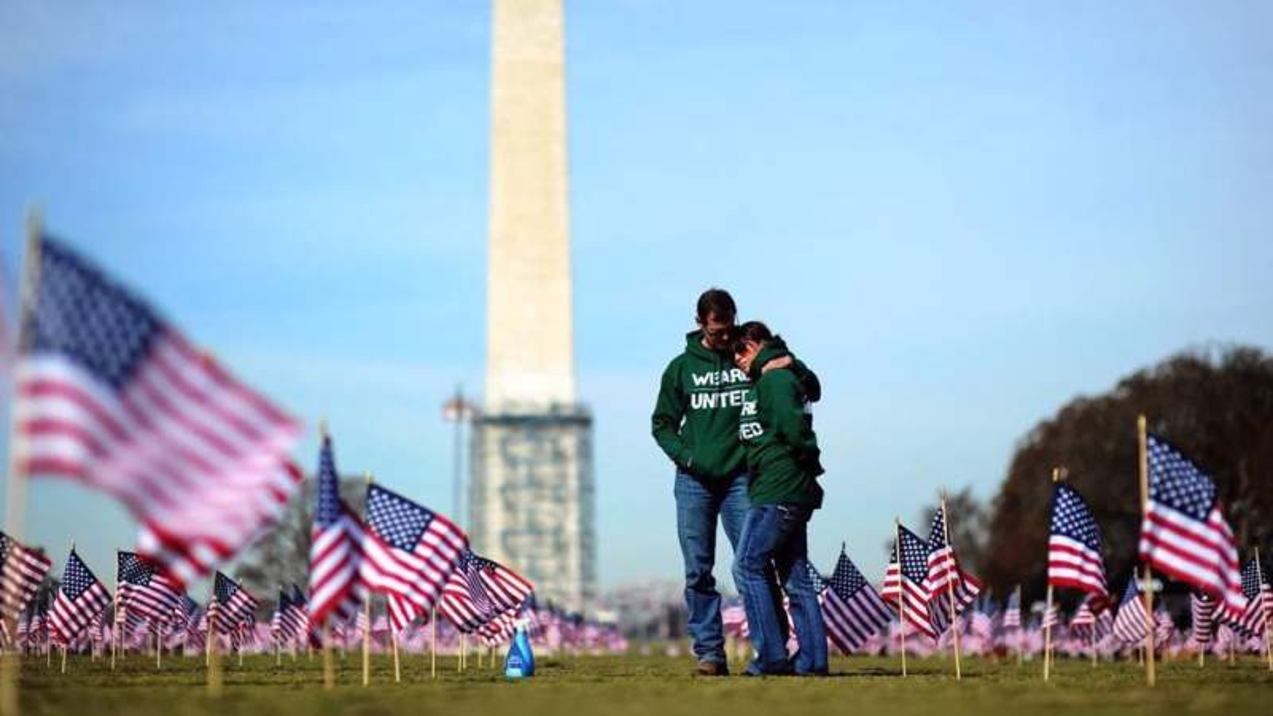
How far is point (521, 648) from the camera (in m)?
16.047
